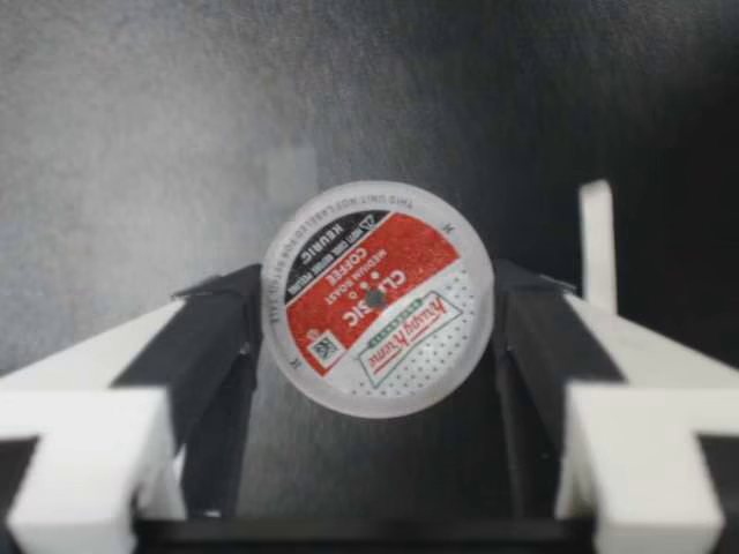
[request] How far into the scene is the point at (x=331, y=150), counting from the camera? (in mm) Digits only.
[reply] 264
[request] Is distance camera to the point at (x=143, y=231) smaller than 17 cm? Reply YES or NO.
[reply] NO
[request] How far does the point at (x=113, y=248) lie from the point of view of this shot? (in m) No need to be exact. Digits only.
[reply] 0.27
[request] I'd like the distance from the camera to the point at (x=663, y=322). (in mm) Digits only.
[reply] 247
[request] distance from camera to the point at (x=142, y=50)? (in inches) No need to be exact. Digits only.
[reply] 11
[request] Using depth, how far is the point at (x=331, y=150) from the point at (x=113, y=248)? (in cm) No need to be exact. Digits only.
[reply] 9
